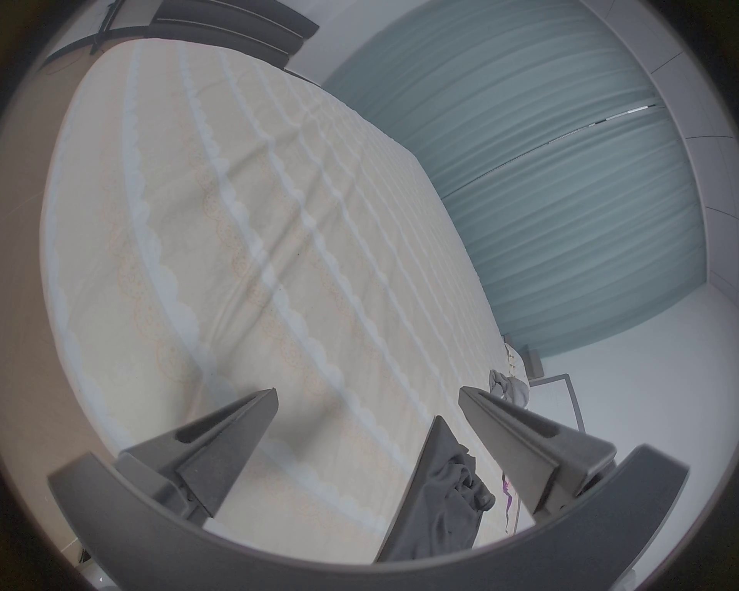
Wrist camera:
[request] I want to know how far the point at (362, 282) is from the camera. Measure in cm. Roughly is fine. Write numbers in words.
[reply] Twenty-four centimetres.
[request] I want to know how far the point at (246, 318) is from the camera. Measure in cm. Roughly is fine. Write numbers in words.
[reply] Thirteen centimetres.
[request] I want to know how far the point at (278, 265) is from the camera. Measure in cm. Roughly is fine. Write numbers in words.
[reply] Sixteen centimetres.
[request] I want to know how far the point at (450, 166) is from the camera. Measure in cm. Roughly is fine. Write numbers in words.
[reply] One hundred twenty-seven centimetres.
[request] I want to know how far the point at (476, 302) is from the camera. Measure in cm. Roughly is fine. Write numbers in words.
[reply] Eighty-two centimetres.
